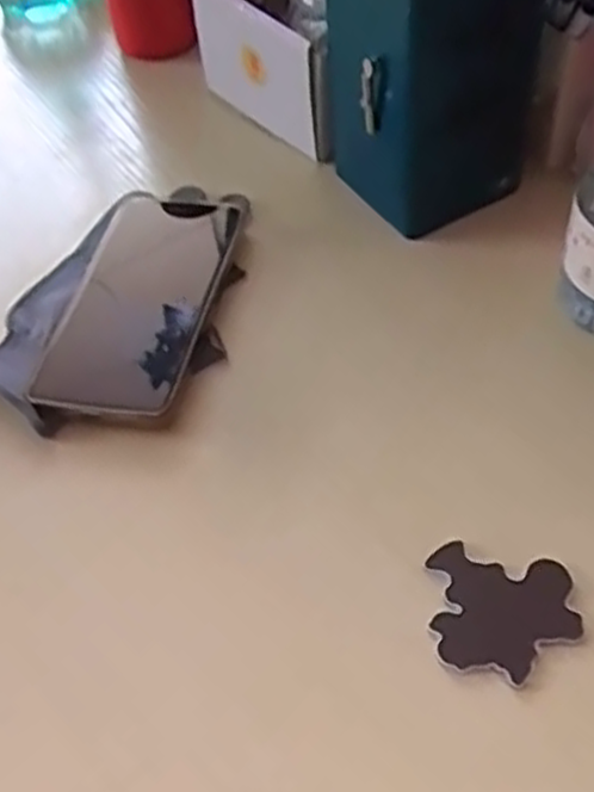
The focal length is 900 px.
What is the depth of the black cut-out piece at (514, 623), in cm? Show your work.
Endpoints: (428, 626), (583, 626)
Actual size ≈ 6.5 cm
Size in pixels = 583 − 428 = 155 px
Depth = focal length × actual size / size in pixels = 900 × 6.5 / 155 = 37.7 cm
